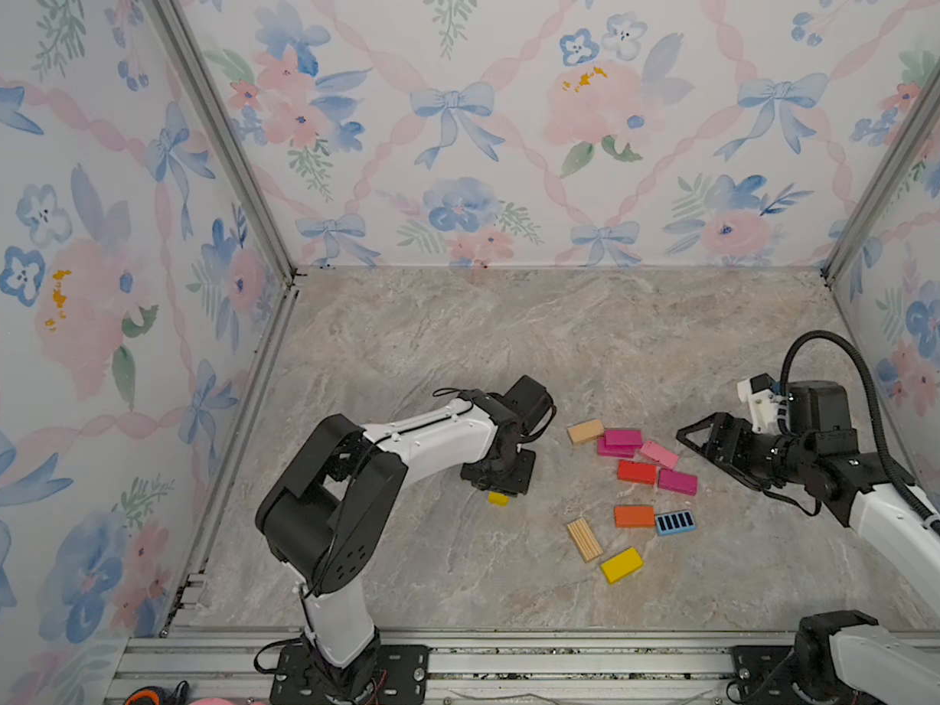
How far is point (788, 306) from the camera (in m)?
1.19
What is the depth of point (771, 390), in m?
0.78
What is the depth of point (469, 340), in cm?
112.5
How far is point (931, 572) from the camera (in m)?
0.49
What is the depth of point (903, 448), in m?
1.03
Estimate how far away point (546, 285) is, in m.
1.22
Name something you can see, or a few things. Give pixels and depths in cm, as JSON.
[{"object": "striped natural wood block", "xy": [586, 543], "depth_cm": 86.1}, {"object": "magenta block flat", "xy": [670, 478], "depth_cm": 93.5}, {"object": "yellow block", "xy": [630, 561], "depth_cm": 85.2}, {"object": "red block", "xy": [631, 471], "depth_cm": 94.6}, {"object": "blue slotted block", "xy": [681, 521], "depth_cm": 88.3}, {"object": "aluminium front rail", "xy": [668, 683], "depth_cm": 76.8}]
